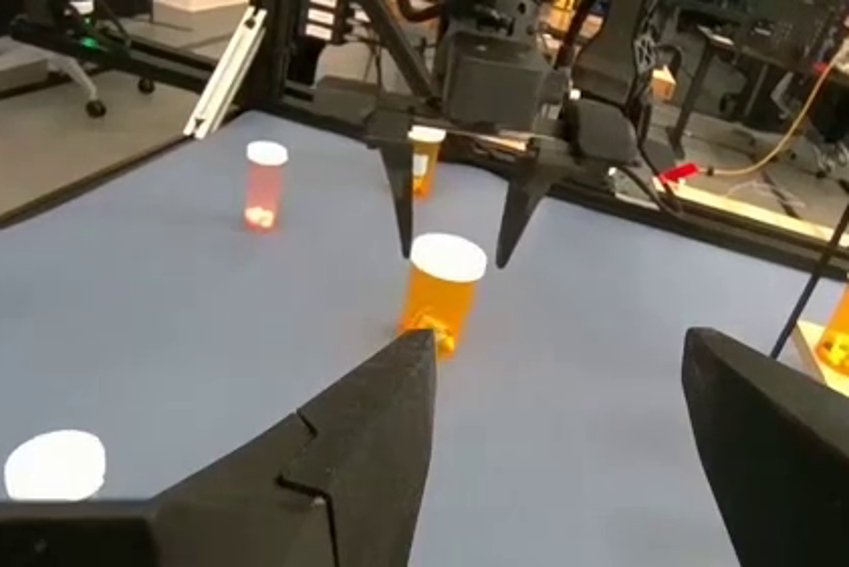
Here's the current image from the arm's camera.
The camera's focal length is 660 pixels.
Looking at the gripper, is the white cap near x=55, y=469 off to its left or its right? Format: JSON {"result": "left"}
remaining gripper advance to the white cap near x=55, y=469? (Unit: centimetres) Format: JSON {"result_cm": 7.2}
